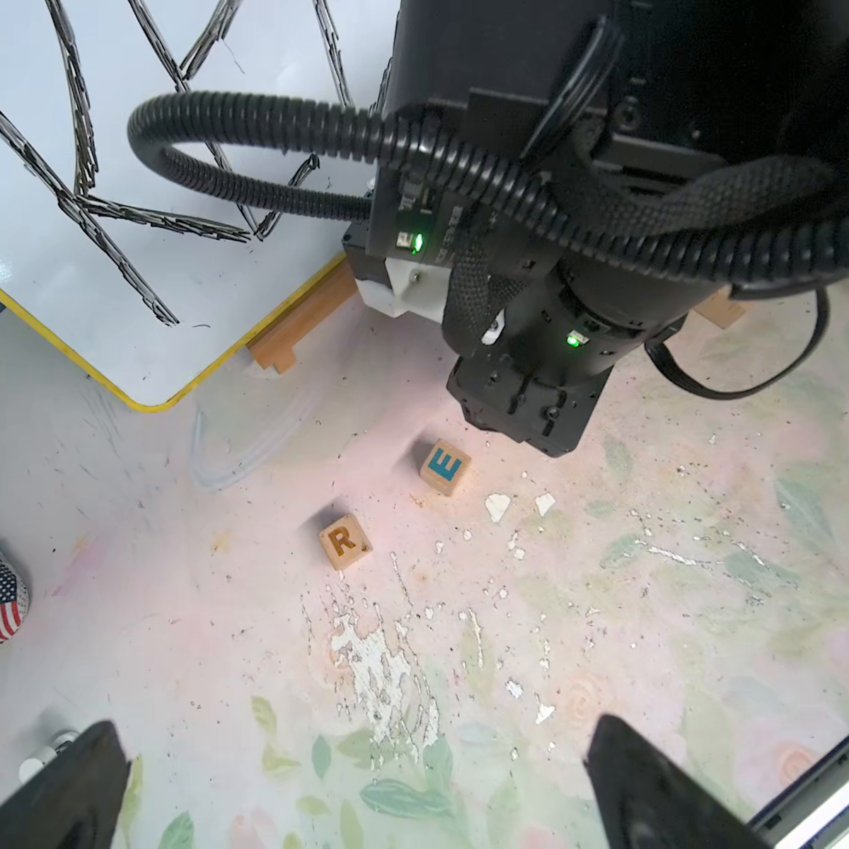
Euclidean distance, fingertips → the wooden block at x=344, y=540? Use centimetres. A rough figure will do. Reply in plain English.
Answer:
Around 26 cm, I'd say.
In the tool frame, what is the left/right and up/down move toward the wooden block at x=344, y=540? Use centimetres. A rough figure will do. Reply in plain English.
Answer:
It's 1 cm left and 13 cm down.
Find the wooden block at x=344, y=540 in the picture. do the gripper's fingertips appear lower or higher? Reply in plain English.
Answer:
In the picture, the gripper's fingertips appear lower than the wooden block at x=344, y=540.
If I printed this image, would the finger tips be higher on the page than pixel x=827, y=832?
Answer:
Yes.
